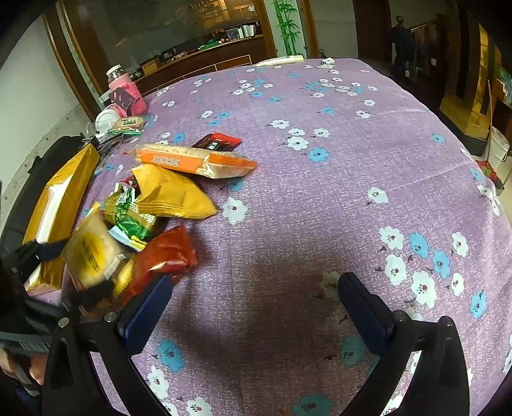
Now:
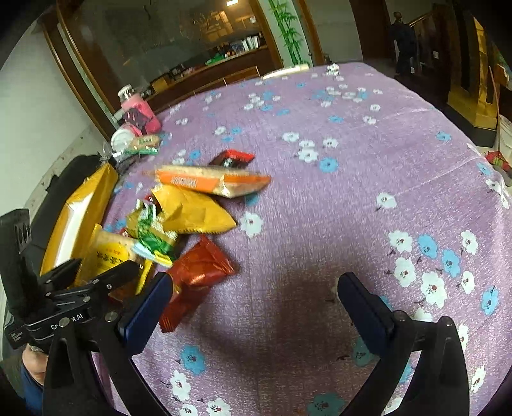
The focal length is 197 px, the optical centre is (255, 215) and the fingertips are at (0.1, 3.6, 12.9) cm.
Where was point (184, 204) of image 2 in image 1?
[163, 185]
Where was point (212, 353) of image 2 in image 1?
[190, 348]
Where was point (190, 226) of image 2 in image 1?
[168, 209]
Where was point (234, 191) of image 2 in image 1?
[219, 172]
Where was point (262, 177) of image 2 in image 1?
[248, 161]
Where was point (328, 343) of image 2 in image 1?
[316, 342]
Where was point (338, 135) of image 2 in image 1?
[330, 126]
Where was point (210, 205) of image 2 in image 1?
[191, 188]
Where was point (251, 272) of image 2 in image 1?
[233, 262]
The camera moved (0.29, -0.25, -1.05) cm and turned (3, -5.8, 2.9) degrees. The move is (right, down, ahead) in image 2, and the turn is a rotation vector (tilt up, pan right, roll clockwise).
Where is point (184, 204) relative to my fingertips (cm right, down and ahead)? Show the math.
Match in image 1: (163, 185)
Lens distortion: small
Corrected for the turn = (163, 185) rotated by (-3, 5.8, -2.9) degrees = (186, 200)
Shift in y = 200 - 204 = -4 px, too small to triangulate
Depth ≈ 16.3 cm
Right of the camera ≈ -6.2 cm
Down from the camera ≈ -1.0 cm
Offset = (right, down, depth) - fingertips = (-6.2, -1.0, 16.3) - (0.1, 3.6, 12.9) = (-6.3, -4.6, 3.4) cm
Would closing now pinch that exact spot? no
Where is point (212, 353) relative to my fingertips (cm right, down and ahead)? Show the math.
Match in image 1: (190, 348)
Lens distortion: too large to triangulate
Depth ≈ 11.4 cm
Right of the camera ≈ -3.1 cm
Down from the camera ≈ 9.9 cm
Offset = (right, down, depth) - fingertips = (-3.1, 9.9, 11.4) - (0.1, 3.6, 12.9) = (-3.2, 6.3, -1.5) cm
Would closing now pinch that exact spot? no
